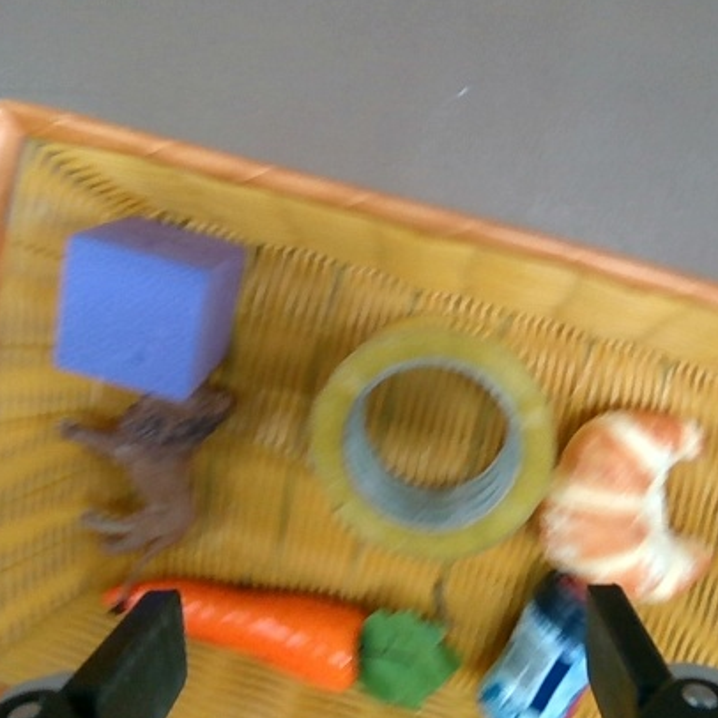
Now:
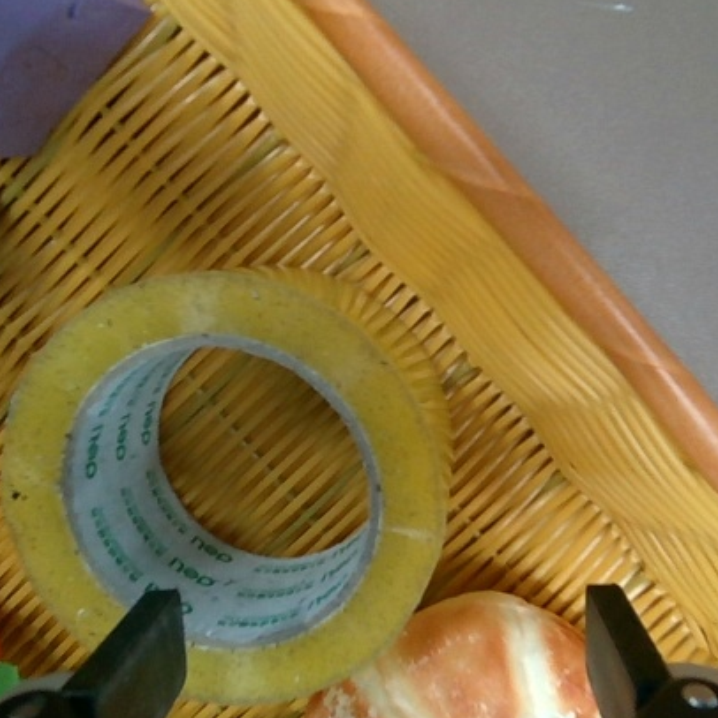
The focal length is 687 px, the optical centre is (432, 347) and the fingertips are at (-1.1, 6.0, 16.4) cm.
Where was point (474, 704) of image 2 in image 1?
[614, 472]
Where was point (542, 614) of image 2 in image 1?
[626, 411]
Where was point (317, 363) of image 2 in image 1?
[437, 354]
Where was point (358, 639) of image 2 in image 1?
[537, 479]
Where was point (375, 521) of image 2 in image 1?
[513, 416]
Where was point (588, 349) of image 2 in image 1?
[551, 266]
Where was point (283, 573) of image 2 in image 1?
[482, 479]
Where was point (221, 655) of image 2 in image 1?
[478, 522]
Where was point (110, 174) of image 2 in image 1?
[269, 336]
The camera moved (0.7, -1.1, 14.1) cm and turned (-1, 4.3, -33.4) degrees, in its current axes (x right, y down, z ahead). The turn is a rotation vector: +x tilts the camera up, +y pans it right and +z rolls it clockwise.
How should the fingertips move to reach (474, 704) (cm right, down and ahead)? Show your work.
In image 1: (614, 472)
Lens distortion: small
Corrected for the turn = (614, 472) rotated by (1, -4.3, 33.4) degrees = (469, 523)
Disparity in y = 523 - 704 = -181 px
Pixels from centre = 523 - 347 = 176 px
Depth = (focal length * move down - pixels from centre * move ahead) / disparity = (687 * (-1.1) - 176 * 14.1) / (-181) = (-755.7 - 2481.6) / (-181) = -3237.3 / (-181) = 17.9 cm
Right of the camera = (x - centre x) * depth / focal length = (474 - 432) * 17.9 / 687 = 1.1 cm
Down from the camera = (y - centre y) * depth / focal length = (704 - 347) * 17.9 / 687 = 9.3 cm
Offset = (right, down, depth) - fingertips = (1.1, 9.3, 17.9) - (-1.1, 6.0, 16.4) = (2.2, 3.3, 1.5) cm
If I closed now, would that point be between the fingertips? no
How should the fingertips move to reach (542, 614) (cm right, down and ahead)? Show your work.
In image 1: (626, 411)
Lens distortion: small
Corrected for the turn = (626, 411) rotated by (1, -4.3, 33.4) degrees = (512, 479)
Disparity in y = 479 - 614 = -135 px
Pixels from centre = 479 - 347 = 132 px
Depth = (focal length * move down - pixels from centre * move ahead) / disparity = (687 * (-1.1) - 132 * 14.1) / (-135) = (-755.7 - 1861.2) / (-135) = -2616.9 / (-135) = 19.4 cm
Right of the camera = (x - centre x) * depth / focal length = (542 - 432) * 19.4 / 687 = 3.1 cm
Down from the camera = (y - centre y) * depth / focal length = (614 - 347) * 19.4 / 687 = 7.5 cm
Offset = (right, down, depth) - fingertips = (3.1, 7.5, 19.4) - (-1.1, 6.0, 16.4) = (4.2, 1.5, 3.0) cm
If I closed now, would that point be between the fingertips? no
